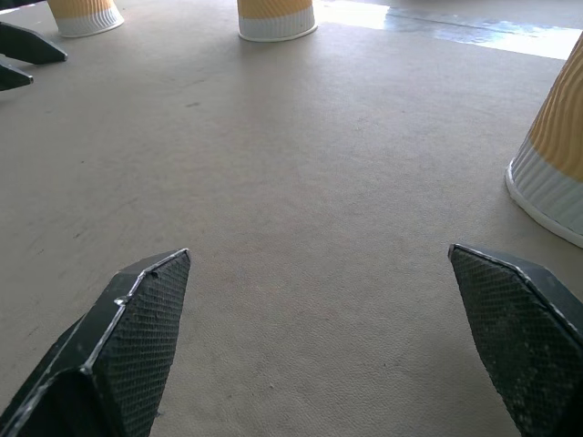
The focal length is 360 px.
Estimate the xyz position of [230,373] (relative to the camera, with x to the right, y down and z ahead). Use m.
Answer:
(-0.015, 0.044, 0.103)

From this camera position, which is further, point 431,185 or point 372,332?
point 431,185

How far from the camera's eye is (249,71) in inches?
10.16

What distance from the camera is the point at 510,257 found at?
78 mm

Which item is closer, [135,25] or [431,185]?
[431,185]

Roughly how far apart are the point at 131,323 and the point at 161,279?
1.6 cm

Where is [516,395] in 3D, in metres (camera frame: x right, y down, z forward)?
(0.046, 0.035, 0.071)

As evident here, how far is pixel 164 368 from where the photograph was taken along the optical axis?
0.260 feet

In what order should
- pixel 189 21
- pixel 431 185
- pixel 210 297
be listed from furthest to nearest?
pixel 189 21
pixel 431 185
pixel 210 297

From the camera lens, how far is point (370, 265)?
124mm

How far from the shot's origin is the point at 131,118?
22.3 centimetres

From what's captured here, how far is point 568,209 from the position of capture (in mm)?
122

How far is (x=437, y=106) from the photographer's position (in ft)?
0.64

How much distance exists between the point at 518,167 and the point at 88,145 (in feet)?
0.70

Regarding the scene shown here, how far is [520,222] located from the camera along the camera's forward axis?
0.13 m

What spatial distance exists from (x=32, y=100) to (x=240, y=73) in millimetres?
153

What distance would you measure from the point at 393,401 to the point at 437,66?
21.4 cm

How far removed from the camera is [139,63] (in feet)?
0.96

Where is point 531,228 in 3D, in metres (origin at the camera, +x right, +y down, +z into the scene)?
(0.089, 0.003, 0.130)

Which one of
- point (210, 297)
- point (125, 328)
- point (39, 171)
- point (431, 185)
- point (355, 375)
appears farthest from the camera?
point (39, 171)

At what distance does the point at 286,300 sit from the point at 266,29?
24.3cm

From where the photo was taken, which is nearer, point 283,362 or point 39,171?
point 283,362

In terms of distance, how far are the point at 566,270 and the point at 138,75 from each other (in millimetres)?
287
